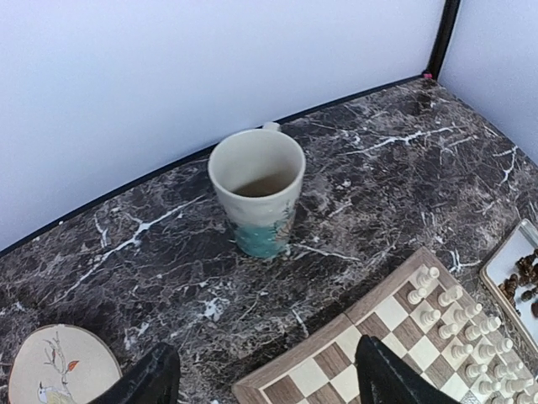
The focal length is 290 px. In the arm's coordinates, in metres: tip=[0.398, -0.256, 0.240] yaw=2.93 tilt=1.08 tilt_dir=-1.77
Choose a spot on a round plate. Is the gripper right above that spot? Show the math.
Round plate: pixel (55, 370)
Where the gripper would land: (272, 380)
Error right in the image ≈ -0.277 m
Error up in the image ≈ -0.024 m (as if seen from straight overhead; perspective puts the point's pixel above the landing spot)
Image right, in the arm's axes = (cos(yaw), sin(yaw)) = (cos(2.93), sin(2.93)) = (-0.978, 0.210)
Image up, in the arm's axes = (-sin(yaw), cos(yaw)) = (-0.210, -0.978)
Move = error right × image right + error up × image up = -0.277 × (-0.978, 0.210) + (-0.024) × (-0.210, -0.978) = (0.276, -0.035) m
Target = tip + move = (0.398, -0.256) + (0.276, -0.035) = (0.674, -0.291) m
Length of the move = √(0.276² + (-0.035)²) = 0.278 m
Lined up (within 0.02 m)? 0.278 ≥ 0.02, so no
